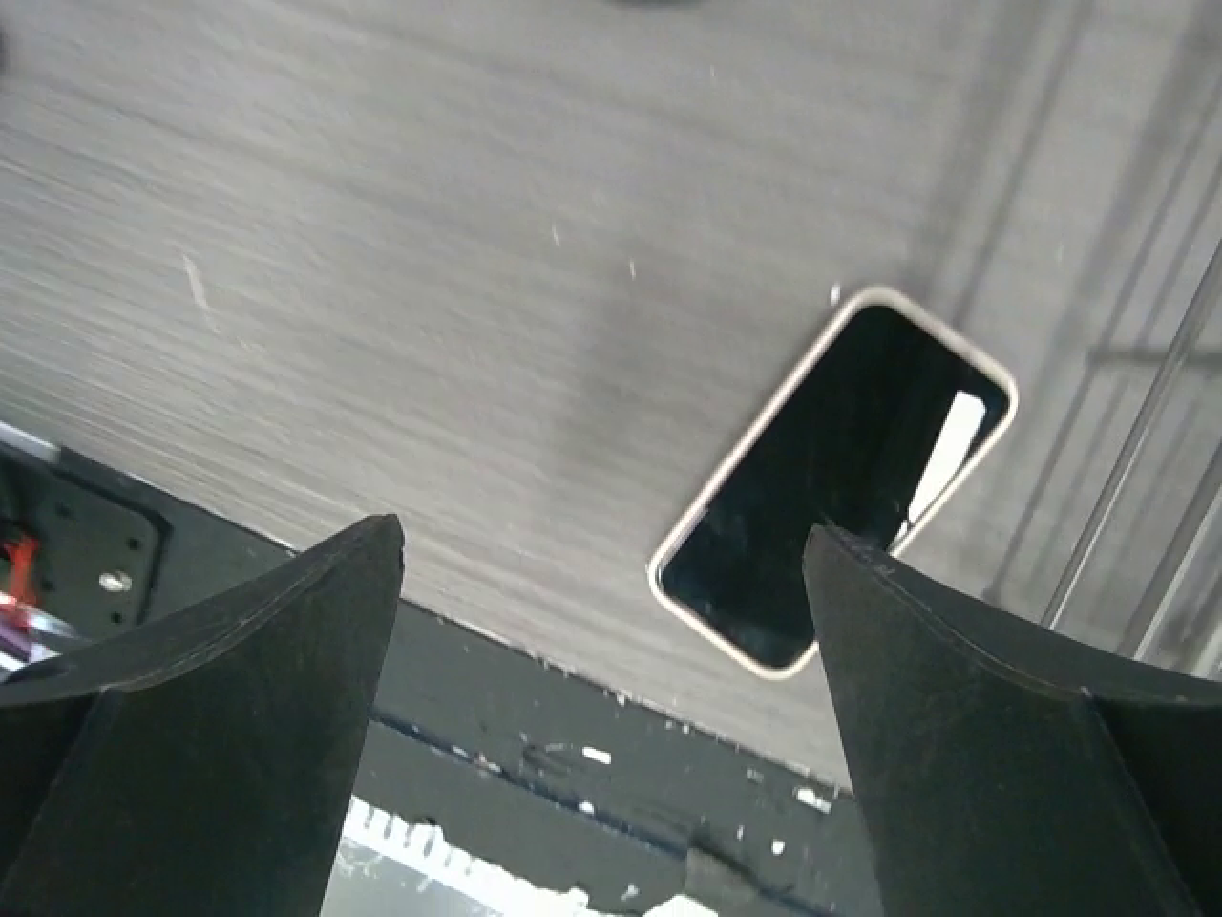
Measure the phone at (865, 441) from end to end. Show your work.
Actual size ~ 15.6 cm
Edge pixels: (710, 641), (952, 331)
Size in pixels = sqrt((952 - 710)**2 + (641 - 331)**2) = 393 px
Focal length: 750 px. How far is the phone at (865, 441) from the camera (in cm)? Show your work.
Depth = focal length * actual size / size in pixels = 750 * 15.6 / 393 = 29.8 cm
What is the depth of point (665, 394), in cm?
30.6
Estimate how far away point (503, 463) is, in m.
0.322
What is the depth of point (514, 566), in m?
0.328
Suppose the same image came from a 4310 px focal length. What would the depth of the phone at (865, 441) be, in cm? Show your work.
Depth = focal length * actual size / size in pixels = 4310 * 15.6 / 393 = 171.1 cm
